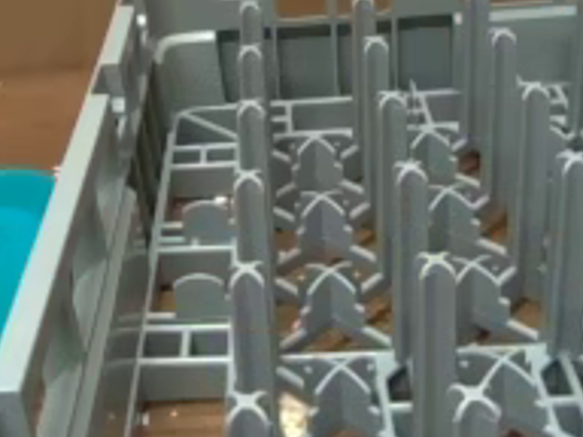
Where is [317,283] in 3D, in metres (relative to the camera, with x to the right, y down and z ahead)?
(0.008, 0.024, 0.380)

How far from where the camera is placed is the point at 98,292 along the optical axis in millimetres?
307

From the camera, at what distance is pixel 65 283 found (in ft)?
0.901

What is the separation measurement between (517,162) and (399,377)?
0.133 meters

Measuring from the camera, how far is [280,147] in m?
0.479

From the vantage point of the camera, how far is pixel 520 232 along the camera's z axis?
0.407 metres

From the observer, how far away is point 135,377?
1.174 ft

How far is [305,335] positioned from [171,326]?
0.054 m

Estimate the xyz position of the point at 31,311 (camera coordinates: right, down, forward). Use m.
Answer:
(-0.068, 0.024, 0.255)

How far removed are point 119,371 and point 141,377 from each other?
2.9 centimetres

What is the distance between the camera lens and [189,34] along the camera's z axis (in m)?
0.490

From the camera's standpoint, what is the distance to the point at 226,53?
1.619 feet

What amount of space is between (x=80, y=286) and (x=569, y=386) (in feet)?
0.569

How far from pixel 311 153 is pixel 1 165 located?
0.647ft

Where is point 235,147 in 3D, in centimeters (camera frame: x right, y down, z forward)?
(-2.8, -3.5, 48.0)

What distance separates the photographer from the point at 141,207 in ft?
1.350

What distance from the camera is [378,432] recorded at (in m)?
0.329
